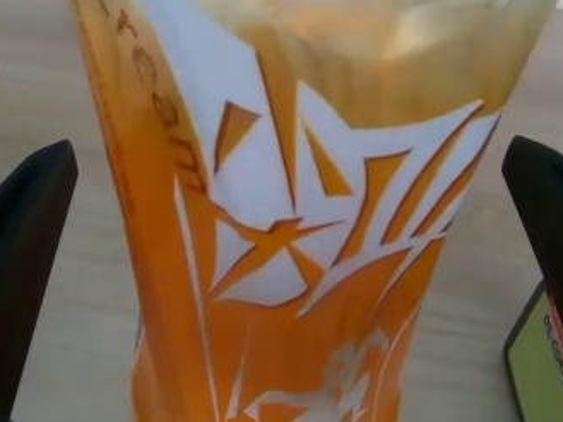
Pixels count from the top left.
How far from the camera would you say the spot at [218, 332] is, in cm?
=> Close to 8.9 centimetres.
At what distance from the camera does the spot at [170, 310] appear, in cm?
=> 9.0 centimetres or so.
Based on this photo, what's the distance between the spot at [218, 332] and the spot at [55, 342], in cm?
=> That's roughly 11.6 centimetres.
